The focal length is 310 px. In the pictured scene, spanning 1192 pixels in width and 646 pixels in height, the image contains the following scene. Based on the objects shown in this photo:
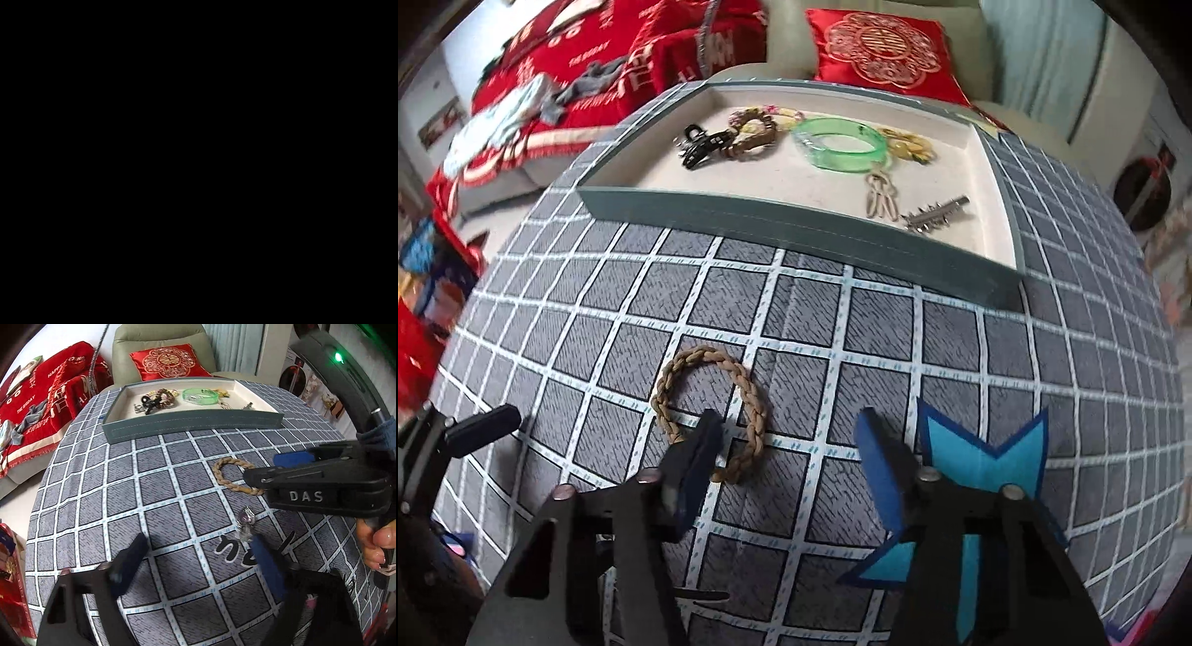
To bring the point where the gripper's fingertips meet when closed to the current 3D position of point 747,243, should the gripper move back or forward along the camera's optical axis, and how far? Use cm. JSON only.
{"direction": "forward", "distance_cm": 4.2}

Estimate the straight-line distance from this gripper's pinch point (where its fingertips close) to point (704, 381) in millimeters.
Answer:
43

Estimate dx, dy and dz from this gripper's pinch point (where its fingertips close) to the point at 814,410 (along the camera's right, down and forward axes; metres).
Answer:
(0.011, -0.006, -0.001)

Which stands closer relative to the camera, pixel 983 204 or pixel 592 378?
pixel 592 378

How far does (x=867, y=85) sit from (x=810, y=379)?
0.761 metres

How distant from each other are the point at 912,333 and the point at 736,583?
14.1 centimetres

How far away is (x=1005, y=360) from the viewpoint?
0.133m

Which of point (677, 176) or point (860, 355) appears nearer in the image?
point (860, 355)

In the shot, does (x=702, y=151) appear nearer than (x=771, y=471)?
No

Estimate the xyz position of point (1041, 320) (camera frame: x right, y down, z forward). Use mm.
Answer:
(161, -12, 144)

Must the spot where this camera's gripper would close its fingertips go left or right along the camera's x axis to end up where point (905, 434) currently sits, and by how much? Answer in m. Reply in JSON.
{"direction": "right", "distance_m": 0.051}

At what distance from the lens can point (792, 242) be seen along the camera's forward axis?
0.159 meters

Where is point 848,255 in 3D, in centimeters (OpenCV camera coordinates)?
(3.2, -4.4, 15.4)

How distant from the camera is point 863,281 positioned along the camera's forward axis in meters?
0.157

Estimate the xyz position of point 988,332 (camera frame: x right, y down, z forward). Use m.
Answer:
(0.111, -0.004, 0.142)

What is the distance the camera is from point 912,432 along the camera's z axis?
12.2 cm

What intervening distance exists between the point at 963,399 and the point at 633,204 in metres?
0.219

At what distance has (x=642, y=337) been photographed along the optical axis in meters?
0.146

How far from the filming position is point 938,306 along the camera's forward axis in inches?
5.87

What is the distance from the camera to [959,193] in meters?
0.190

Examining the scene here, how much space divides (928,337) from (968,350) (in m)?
0.023

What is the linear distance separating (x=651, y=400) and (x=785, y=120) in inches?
10.64

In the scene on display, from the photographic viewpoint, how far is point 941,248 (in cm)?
12.4

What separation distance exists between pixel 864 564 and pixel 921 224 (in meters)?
0.184

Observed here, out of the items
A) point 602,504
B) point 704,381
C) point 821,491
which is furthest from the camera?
point 704,381

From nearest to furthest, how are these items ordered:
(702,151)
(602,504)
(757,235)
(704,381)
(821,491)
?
(602,504)
(821,491)
(704,381)
(757,235)
(702,151)

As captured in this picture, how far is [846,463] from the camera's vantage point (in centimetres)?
11.8
